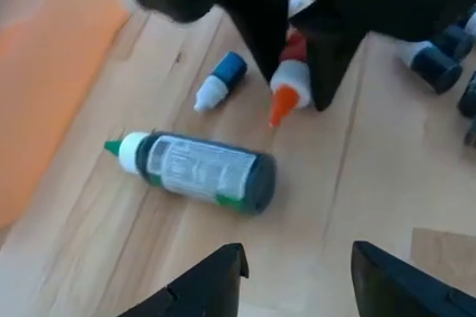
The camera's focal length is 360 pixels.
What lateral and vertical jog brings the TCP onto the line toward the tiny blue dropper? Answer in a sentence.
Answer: Getting the TCP in line with the tiny blue dropper takes 4.1 centimeters left and 4.7 centimeters up.
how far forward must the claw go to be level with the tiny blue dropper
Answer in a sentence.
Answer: For the fingertips to be even with the tiny blue dropper, the arm must advance 16.0 centimeters.
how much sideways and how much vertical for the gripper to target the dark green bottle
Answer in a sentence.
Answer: The lateral and vertical move bringing the gripper in line with the dark green bottle is 4.3 centimeters left and 0.3 centimeters up.
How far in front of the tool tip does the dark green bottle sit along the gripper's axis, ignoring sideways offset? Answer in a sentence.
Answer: The forward distance from the fingertips along the approach axis to the dark green bottle is 8.8 centimeters.
